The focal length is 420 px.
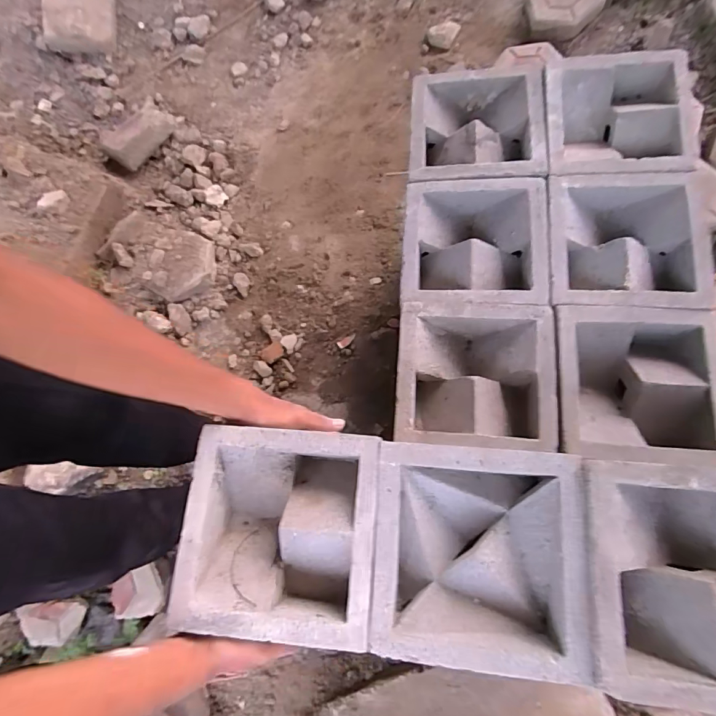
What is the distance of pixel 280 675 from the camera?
87.5cm

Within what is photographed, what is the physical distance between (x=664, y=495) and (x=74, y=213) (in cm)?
126.9

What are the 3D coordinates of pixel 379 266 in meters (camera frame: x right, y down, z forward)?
(0.059, -0.255, 1.170)

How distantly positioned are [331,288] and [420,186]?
22.50 inches

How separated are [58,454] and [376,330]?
0.735 m

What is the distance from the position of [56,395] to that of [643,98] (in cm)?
99.8

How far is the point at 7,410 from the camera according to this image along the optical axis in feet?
1.666

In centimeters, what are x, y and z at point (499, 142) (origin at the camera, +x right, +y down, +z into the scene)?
(22.5, -34.2, 66.6)

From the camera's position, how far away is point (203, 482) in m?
0.445

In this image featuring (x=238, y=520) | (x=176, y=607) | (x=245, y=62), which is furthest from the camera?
(x=245, y=62)

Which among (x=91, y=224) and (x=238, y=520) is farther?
(x=91, y=224)

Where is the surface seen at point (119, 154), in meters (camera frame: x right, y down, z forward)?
(-0.694, -0.592, 1.217)

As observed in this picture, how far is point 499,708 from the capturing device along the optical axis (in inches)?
30.32

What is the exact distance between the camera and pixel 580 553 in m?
0.393

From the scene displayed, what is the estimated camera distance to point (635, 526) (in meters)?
0.407

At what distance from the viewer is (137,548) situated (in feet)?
2.063

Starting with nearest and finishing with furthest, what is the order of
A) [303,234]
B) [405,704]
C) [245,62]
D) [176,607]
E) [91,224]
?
[176,607] < [405,704] < [91,224] < [303,234] < [245,62]

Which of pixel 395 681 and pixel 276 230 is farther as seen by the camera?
pixel 276 230

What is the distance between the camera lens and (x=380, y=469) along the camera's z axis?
1.435 ft

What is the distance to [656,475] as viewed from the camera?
392 millimetres

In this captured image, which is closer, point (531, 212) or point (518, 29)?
point (531, 212)

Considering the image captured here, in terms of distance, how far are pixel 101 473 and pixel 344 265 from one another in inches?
31.97

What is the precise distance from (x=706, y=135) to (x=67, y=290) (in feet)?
5.019
